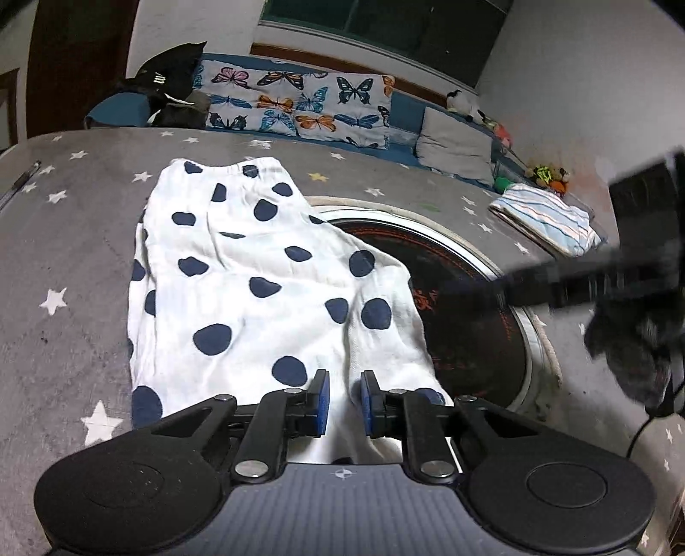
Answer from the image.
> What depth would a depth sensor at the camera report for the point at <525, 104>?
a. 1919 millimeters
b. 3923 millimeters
a
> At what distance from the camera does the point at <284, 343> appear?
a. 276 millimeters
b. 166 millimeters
b
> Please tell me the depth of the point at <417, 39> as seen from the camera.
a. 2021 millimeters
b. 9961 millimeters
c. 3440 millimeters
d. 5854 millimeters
a
